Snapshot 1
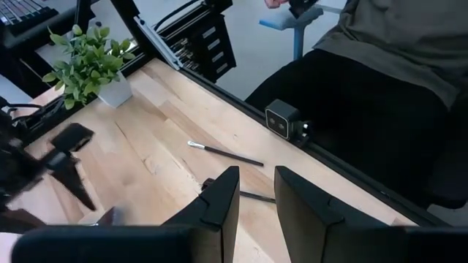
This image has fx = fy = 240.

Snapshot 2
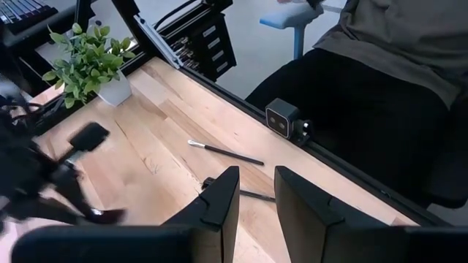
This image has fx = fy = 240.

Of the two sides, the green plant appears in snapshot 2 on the left.
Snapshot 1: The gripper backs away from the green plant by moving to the right.
